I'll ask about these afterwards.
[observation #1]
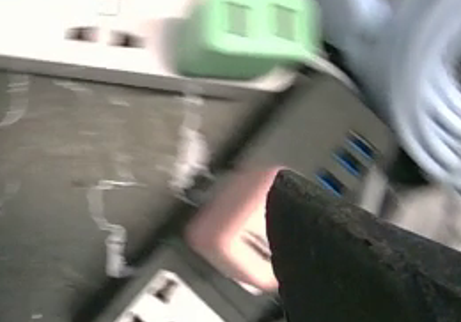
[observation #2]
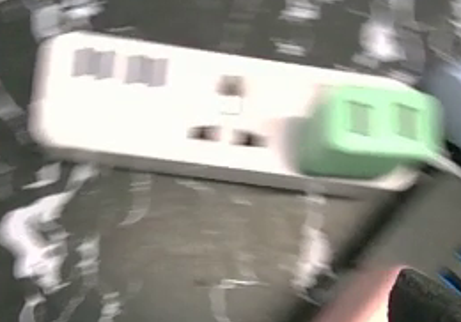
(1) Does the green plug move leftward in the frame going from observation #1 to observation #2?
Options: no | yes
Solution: no
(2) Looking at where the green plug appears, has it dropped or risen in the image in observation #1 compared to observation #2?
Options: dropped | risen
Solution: risen
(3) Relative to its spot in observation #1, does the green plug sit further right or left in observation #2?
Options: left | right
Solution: right
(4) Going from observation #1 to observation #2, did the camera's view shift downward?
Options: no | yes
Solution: no
